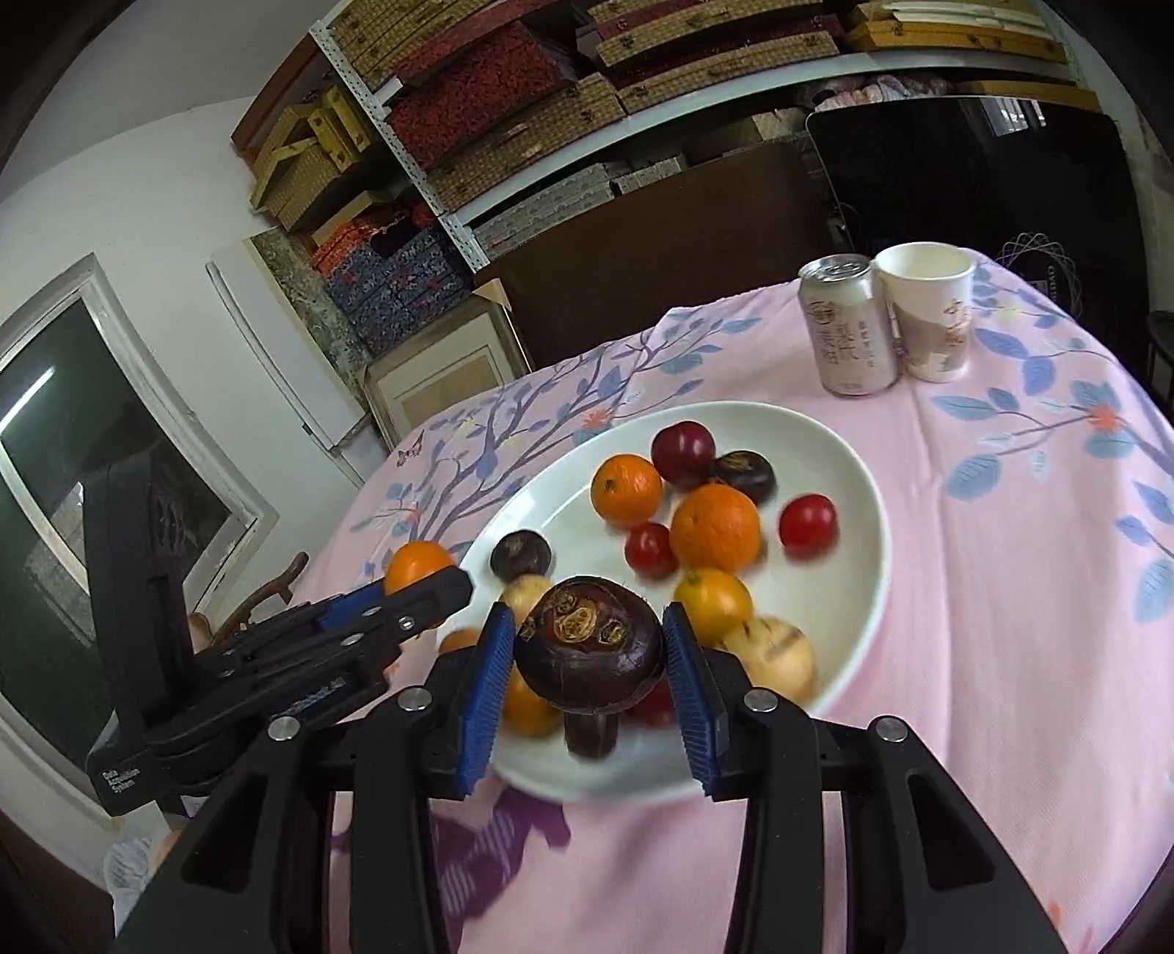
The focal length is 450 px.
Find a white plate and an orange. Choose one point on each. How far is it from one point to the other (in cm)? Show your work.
White plate: at (833, 597), depth ≈ 18.1 cm
Orange: at (625, 485), depth ≈ 26.3 cm
Gap in the image plane ≈ 10.4 cm
Depth gap = 26.3 - 18.1 = 8.2 cm
Distance = √(gap in the image plane² + depth gap²) = √(10.4² + 8.2²) = 13.2 cm
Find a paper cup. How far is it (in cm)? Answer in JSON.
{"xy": [927, 279], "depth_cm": 18.9}
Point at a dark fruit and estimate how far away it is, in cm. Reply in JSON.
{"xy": [748, 472], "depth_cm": 24.2}
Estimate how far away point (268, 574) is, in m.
1.095
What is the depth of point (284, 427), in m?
1.198
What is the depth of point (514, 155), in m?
0.847
